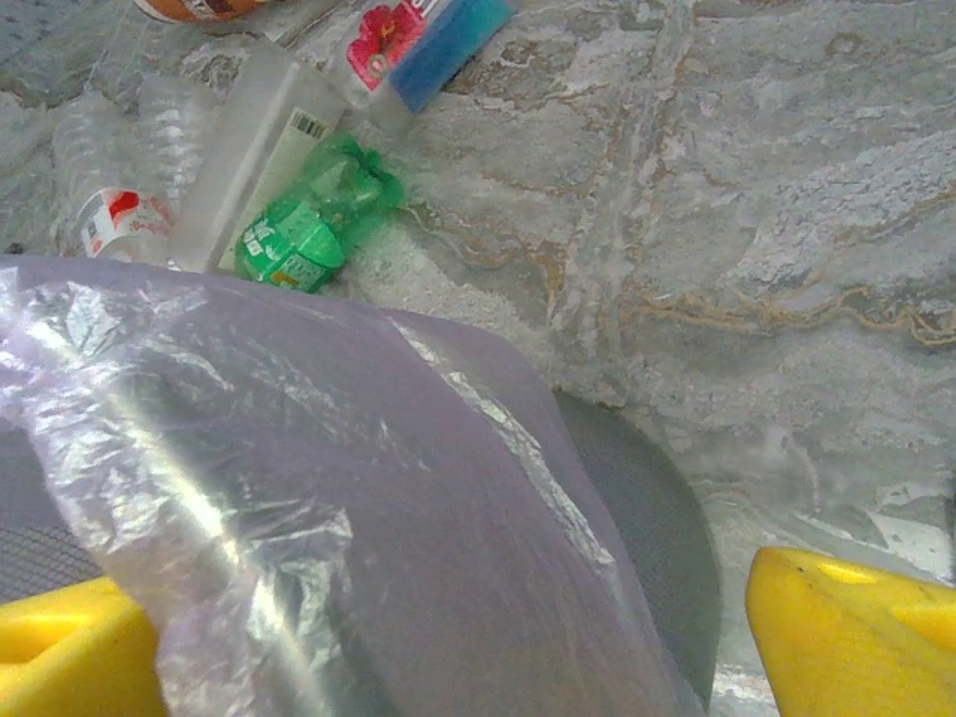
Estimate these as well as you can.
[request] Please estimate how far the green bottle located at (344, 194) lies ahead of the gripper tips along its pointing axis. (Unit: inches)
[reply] That'd be 11.8 in.
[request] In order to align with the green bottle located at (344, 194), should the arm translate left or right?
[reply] It's left for the green bottle located at (344, 194).
